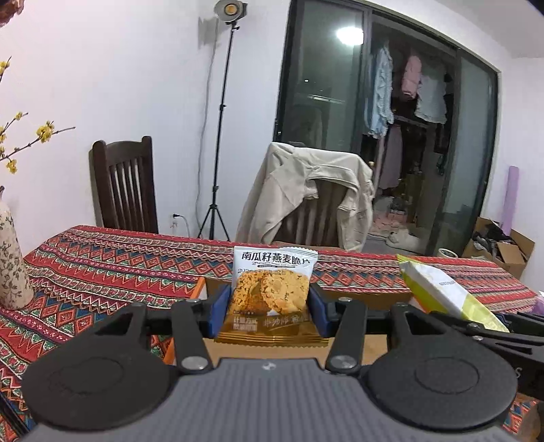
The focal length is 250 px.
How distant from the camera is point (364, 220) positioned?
45.39 inches

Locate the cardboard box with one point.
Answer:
(295, 350)

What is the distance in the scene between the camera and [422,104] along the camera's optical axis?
7.621 feet

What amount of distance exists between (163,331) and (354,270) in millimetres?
512

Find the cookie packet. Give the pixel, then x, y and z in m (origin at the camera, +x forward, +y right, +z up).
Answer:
(274,288), at (0.144, 0.002, -0.036)

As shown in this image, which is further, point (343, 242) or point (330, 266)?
point (343, 242)

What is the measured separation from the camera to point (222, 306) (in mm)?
124

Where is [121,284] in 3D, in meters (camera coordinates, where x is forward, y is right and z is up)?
(0.389, -0.265, -0.102)

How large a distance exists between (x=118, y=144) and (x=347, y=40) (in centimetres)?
190.1

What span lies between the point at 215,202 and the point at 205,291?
149.6cm

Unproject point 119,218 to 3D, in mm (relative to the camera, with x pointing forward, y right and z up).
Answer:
(765, -519, 27)

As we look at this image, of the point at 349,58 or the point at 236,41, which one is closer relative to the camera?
the point at 236,41

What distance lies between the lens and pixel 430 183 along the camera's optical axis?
10.458 feet

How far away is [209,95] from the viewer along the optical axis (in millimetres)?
1496

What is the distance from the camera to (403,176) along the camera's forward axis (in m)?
3.442

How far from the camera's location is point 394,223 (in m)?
3.356

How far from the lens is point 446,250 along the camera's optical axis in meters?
2.082

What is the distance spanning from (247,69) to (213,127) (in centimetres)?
48.5

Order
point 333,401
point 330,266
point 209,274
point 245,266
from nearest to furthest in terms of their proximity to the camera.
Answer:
point 333,401 < point 245,266 < point 209,274 < point 330,266
